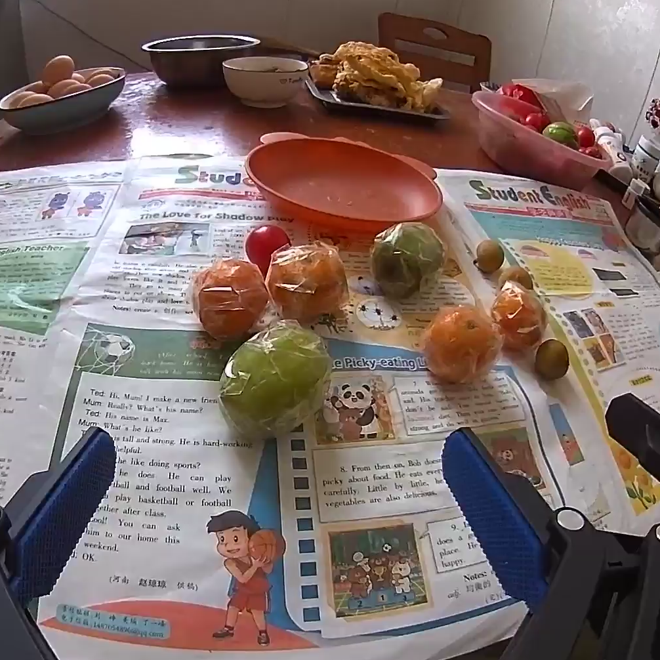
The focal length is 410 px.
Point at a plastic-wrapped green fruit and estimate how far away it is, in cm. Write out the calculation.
Pixel: (275, 380)
Edges: (224, 414), (325, 347)
Span in pixels = sqrt((325 - 224)**2 + (414 - 347)**2) = 121 px
Physical span ~ 5.0 cm
Distance = focal length * physical span / span in pixels = 410 * 5.0 / 121 = 16.9 cm
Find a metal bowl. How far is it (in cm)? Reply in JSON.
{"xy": [187, 60], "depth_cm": 47.7}
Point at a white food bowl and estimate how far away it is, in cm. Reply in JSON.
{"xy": [264, 81], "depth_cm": 43.0}
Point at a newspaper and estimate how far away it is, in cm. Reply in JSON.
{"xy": [23, 311], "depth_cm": 21.3}
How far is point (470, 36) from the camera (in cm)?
96.7
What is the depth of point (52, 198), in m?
0.300
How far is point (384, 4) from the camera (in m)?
1.046
